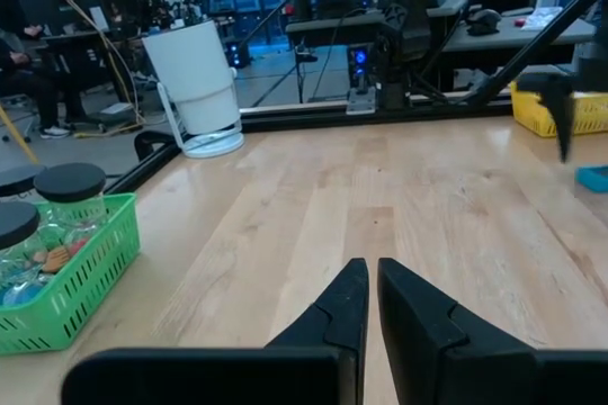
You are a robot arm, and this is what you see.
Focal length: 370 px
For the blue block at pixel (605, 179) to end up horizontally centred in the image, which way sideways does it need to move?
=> left
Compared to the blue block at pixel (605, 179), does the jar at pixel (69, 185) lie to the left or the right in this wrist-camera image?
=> left
